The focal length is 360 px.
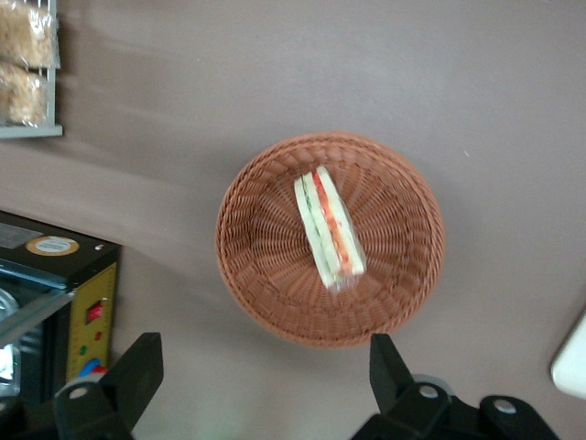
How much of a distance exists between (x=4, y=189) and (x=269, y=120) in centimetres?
42.8

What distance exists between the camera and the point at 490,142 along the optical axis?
1.468 feet

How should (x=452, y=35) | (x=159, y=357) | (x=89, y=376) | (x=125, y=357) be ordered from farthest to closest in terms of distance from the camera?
(x=89, y=376) → (x=452, y=35) → (x=159, y=357) → (x=125, y=357)

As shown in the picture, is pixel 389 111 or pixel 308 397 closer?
pixel 389 111

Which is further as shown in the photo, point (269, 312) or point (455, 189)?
point (269, 312)

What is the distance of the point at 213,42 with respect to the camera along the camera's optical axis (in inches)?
17.69

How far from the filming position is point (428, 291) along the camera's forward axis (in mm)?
456

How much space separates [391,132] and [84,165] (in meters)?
0.438

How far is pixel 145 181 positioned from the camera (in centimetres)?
51.4

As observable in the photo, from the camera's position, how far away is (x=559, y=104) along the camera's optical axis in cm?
42.6

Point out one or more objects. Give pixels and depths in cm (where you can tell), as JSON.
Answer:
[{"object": "black fryer machine", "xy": [55, 302], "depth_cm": 42.0}, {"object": "sandwich", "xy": [330, 229], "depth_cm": 40.7}, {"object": "round reddish-brown wicker basket", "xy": [261, 274], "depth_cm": 52.3}, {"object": "cream tray", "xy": [573, 365]}]

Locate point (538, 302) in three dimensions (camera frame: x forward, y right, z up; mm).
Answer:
(502, 346, -110)

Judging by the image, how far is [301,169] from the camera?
0.471 metres

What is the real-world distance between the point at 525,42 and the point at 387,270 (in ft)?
1.056

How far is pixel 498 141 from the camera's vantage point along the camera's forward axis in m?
0.446

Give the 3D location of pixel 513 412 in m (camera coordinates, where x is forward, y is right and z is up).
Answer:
(0.092, 0.057, -0.049)

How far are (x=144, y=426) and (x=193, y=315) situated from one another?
0.269 m

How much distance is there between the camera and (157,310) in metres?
0.576
